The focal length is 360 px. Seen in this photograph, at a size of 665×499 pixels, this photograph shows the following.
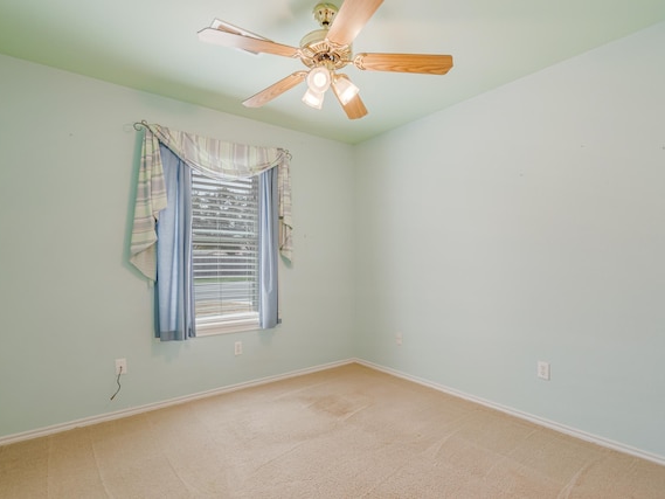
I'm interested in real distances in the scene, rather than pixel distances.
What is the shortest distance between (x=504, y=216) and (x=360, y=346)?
2.13 meters

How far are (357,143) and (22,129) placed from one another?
2.97 m

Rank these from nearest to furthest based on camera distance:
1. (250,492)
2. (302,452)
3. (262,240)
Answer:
(250,492) → (302,452) → (262,240)

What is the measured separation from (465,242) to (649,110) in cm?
142

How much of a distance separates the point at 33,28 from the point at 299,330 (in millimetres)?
3018

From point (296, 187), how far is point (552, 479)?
3.02 meters

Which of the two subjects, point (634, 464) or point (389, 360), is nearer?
point (634, 464)

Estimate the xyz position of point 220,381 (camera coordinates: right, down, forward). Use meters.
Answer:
(-0.99, 1.17, 3.19)

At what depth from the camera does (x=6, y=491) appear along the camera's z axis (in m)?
1.82

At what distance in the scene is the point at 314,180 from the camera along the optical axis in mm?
3892

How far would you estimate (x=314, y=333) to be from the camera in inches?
151

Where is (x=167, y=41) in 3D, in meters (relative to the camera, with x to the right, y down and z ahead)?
(-1.01, -1.27, 2.20)

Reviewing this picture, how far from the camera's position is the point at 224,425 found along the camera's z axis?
254 cm

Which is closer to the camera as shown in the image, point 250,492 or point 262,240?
point 250,492

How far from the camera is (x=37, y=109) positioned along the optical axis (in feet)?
8.03

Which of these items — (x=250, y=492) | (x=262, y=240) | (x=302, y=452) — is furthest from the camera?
(x=262, y=240)

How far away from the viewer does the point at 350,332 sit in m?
4.16

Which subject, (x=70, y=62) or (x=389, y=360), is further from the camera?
(x=389, y=360)

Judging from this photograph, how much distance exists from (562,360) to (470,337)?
694 mm

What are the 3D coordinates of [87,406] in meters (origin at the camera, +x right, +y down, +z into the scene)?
(-1.75, 1.12, 2.56)

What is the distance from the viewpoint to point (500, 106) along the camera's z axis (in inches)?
112

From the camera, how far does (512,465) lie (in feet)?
6.77

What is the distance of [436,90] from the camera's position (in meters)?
2.85
